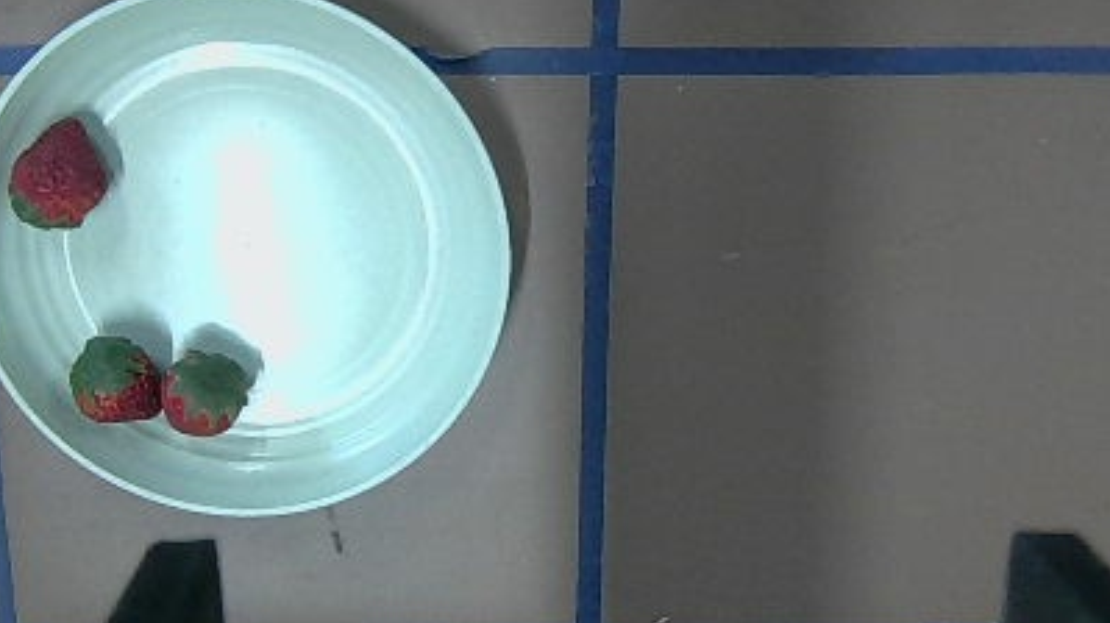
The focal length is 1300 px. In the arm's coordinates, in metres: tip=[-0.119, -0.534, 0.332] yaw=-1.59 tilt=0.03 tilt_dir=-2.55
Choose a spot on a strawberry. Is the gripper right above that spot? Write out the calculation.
Strawberry: pixel (59, 182)
Where the gripper would land: (551, 144)
Gap right in the image ≈ -0.170 m
Gap up in the image ≈ -0.004 m
Image right, in the arm's axes = (cos(yaw), sin(yaw)) = (cos(-1.59), sin(-1.59)) = (-0.019, -1.000)
Image up, in the arm's axes = (-sin(yaw), cos(yaw)) = (1.000, -0.019)
Move = gap right × image right + gap up × image up = -0.170 × (-0.019, -1.000) + (-0.004) × (1.000, -0.019) = (-0.001, 0.170) m
New position = tip + move = (-0.119, -0.534) + (-0.001, 0.170) = (-0.120, -0.364) m
Distance to move = √((-0.001)² + 0.170²) = 0.170 m
Lined up (within 0.02 m)? 0.170 ≥ 0.02, so no
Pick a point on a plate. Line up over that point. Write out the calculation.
Plate: pixel (301, 221)
Where the gripper would land: (551, 144)
Gap right in the image ≈ -0.093 m
Gap up in the image ≈ -0.026 m
Image right, in the arm's axes = (cos(yaw), sin(yaw)) = (cos(-1.59), sin(-1.59)) = (-0.019, -1.000)
Image up, in the arm's axes = (-sin(yaw), cos(yaw)) = (1.000, -0.019)
Move = gap right × image right + gap up × image up = -0.093 × (-0.019, -1.000) + (-0.026) × (1.000, -0.019) = (-0.024, 0.093) m
New position = tip + move = (-0.119, -0.534) + (-0.024, 0.093) = (-0.143, -0.441) m
Distance to move = √((-0.024)² + 0.093²) = 0.096 m
Lined up before the move (within 0.02 m)? 0.096 ≥ 0.02, so no
